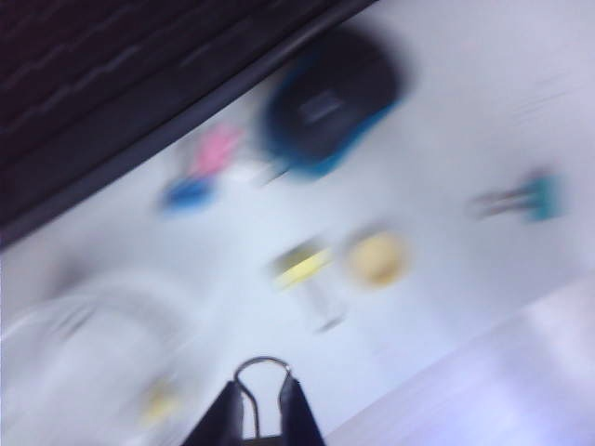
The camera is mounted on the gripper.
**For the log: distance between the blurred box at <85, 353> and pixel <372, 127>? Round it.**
21 centimeters

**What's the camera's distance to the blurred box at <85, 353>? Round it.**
24 centimeters

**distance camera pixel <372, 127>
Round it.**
26 centimeters

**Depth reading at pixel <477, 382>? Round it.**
26 centimeters

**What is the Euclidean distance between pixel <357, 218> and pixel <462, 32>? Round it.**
14 centimeters

